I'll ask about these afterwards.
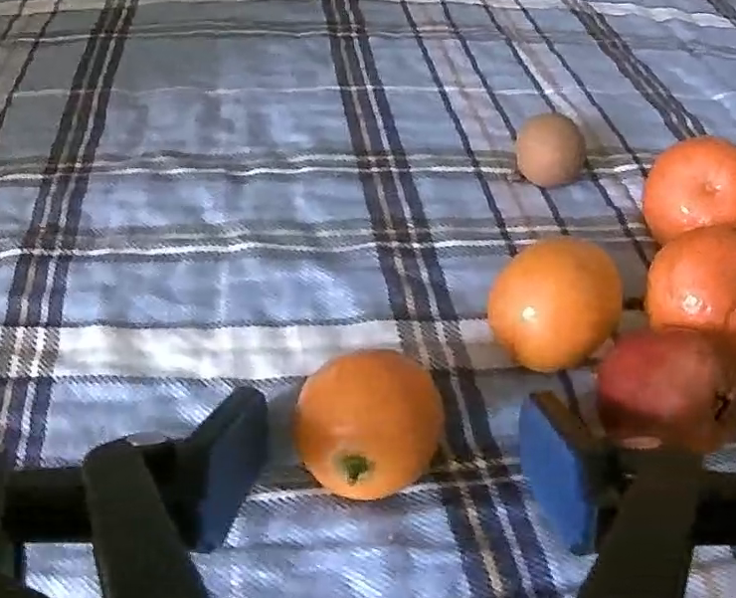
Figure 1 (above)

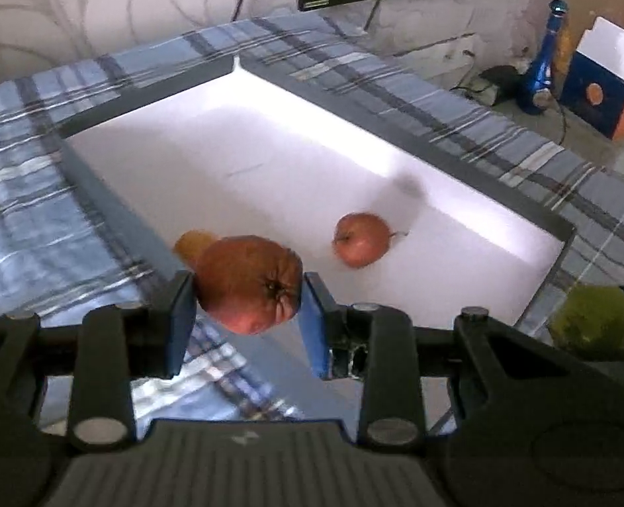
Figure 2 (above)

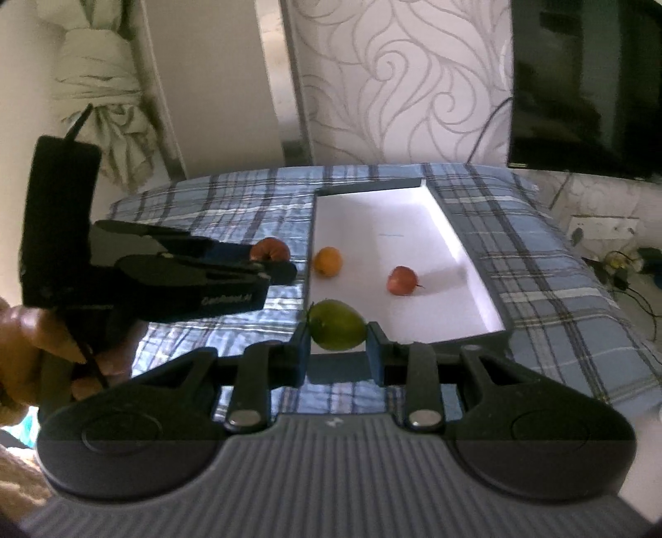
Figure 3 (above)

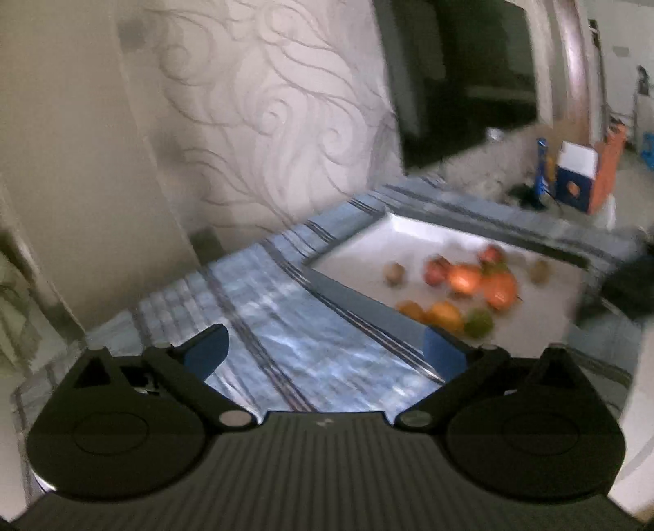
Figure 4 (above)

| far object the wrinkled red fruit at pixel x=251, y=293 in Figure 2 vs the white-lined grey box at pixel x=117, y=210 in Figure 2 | the white-lined grey box |
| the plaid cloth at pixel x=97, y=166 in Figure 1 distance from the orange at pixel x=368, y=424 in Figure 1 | 14.3 cm |
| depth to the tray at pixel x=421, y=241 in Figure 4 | 42.0 cm |
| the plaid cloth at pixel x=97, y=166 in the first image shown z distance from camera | 23.4 cm |
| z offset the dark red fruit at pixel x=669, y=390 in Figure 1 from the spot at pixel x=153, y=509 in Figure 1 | 6.5 cm |
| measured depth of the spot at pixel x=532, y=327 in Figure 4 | 24.4 cm |
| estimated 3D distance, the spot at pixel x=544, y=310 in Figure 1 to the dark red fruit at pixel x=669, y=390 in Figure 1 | 3.6 cm |
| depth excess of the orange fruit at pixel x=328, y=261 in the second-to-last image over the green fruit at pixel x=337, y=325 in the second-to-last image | 20.3 cm |
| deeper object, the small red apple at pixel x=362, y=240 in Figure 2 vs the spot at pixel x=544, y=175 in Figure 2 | the spot at pixel x=544, y=175 in Figure 2 |
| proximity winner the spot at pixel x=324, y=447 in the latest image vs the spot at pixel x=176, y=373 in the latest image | the spot at pixel x=324, y=447 in the latest image |
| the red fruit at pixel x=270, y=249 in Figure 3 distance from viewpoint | 24.0 cm |
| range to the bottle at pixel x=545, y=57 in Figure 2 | 110.0 cm |
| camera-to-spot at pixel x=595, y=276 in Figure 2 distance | 29.0 cm |
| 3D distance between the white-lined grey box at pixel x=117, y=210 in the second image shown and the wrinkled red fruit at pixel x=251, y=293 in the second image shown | 16.1 cm |
